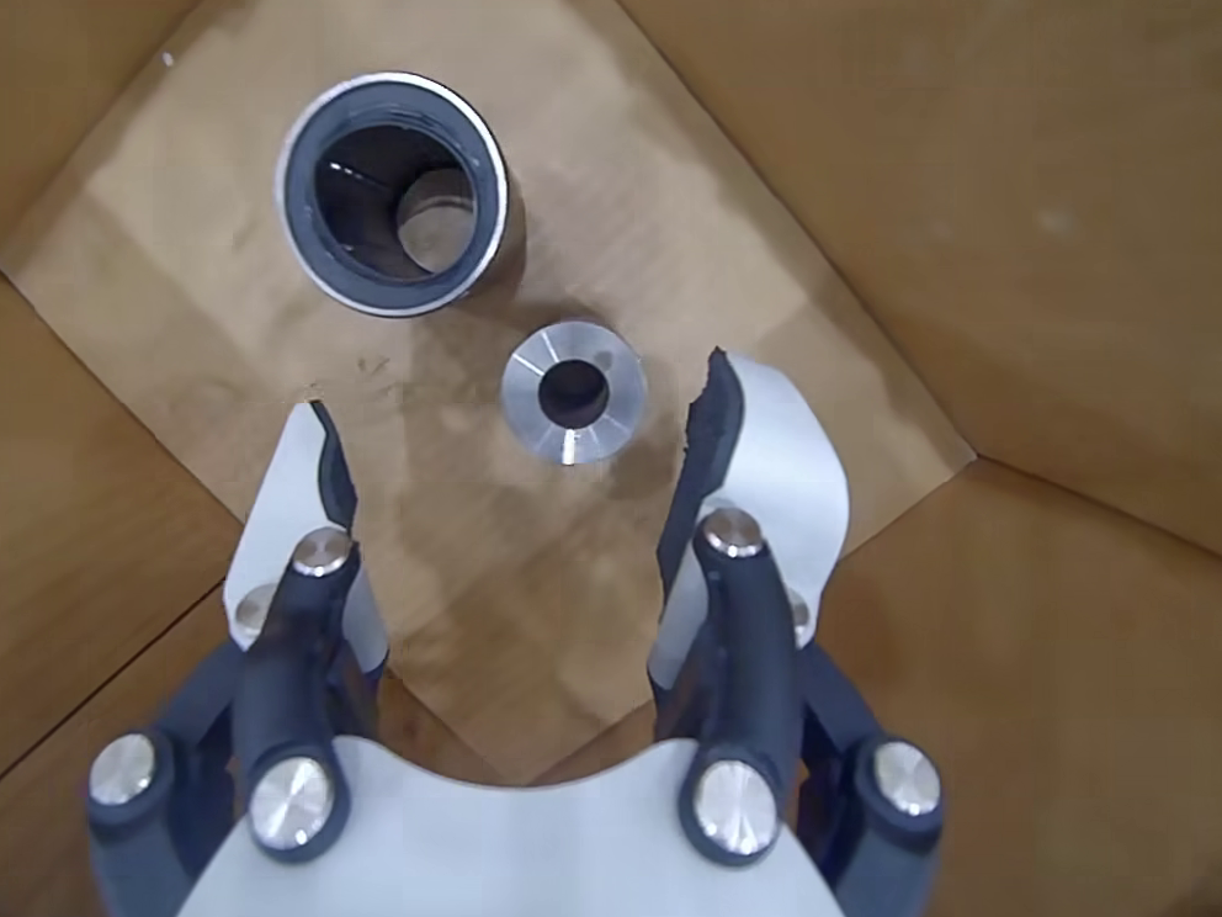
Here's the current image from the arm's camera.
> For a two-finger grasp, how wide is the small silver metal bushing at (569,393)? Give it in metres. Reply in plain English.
The estimated width of the small silver metal bushing at (569,393) is 0.036m.
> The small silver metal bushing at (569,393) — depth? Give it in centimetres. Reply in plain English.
Relative to the camera, the small silver metal bushing at (569,393) sits at a depth of 15.5cm.
